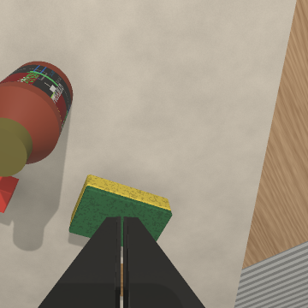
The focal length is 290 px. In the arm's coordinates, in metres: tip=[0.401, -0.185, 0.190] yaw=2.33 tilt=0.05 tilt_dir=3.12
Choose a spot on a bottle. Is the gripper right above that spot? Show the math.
Bottle: at (21, 119)
Going straight down, the gripper lands at: (116, 94)
Gap right in the picture ≈ -0.055 m
Gap up in the picture ≈ 0.013 m, ignoring height (the point only appears below the landing spot because of the viewpoint)
Picture right, in the arm's axes = (cos(yaw), sin(yaw)) = (cos(2.33), sin(2.33)) = (-0.688, 0.725)
Picture up, in the arm's axes = (-sin(yaw), cos(yaw)) = (-0.725, -0.688)
Move = gap right · picture right + gap up · picture up = -0.055 · (-0.688, 0.725) + 0.013 · (-0.725, -0.688) = (0.028, -0.049) m
Goal = tip + move = (0.401, -0.185) + (0.028, -0.049) = (0.429, -0.234) m
Length of the move = √(0.028² + (-0.049)²) = 0.056 m
Lined up (within 0.02 m)? 0.056 ≥ 0.02, so no
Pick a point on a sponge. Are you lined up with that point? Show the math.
Sponge: at (117, 203)
Going straight down, the gripper lands at: (116, 94)
Gap right in the picture ≈ 0.001 m
Gap up in the picture ≈ -0.098 m
Picture right, in the arm's axes = (cos(yaw), sin(yaw)) = (cos(2.33), sin(2.33)) = (-0.688, 0.725)
Picture up, in the arm's axes = (-sin(yaw), cos(yaw)) = (-0.725, -0.688)
Move = gap right · picture right + gap up · picture up = 0.001 · (-0.688, 0.725) + (-0.098) · (-0.725, -0.688) = (0.070, 0.068) m
Goal = tip + move = (0.401, -0.185) + (0.070, 0.068) = (0.471, -0.117) m
Length of the move = √(0.070² + 0.068²) = 0.098 m
Lined up (within 0.02 m)? 0.098 ≥ 0.02, so no
